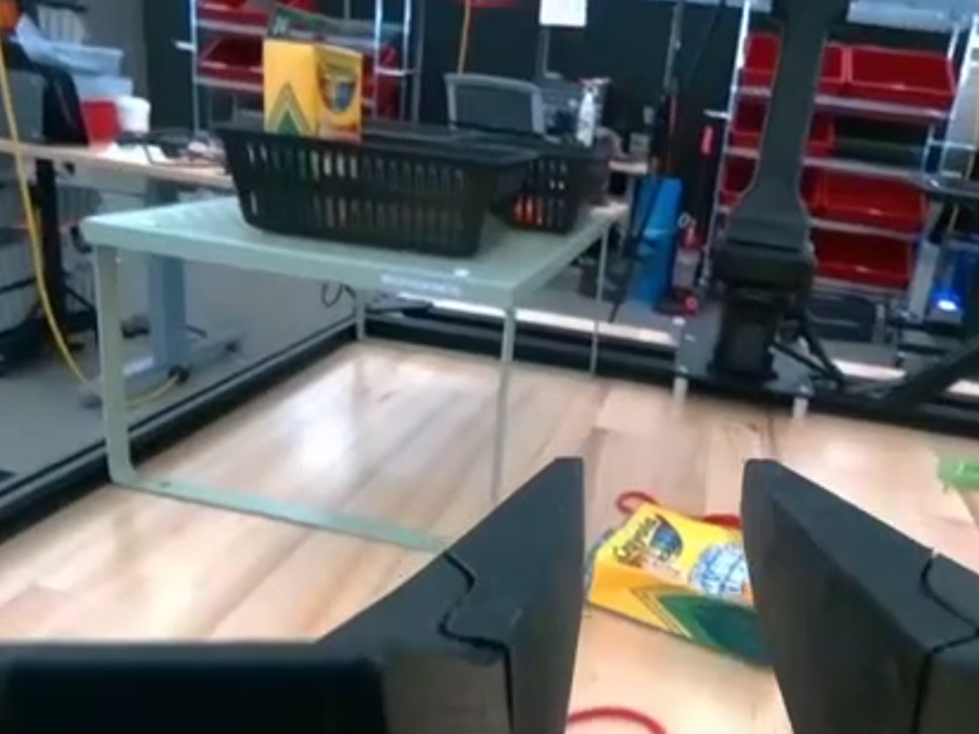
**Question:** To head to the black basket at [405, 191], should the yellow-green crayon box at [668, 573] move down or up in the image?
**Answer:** up

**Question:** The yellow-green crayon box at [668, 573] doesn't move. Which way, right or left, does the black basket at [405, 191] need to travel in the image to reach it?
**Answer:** right

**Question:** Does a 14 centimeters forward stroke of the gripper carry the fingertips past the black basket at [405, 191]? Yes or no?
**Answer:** no

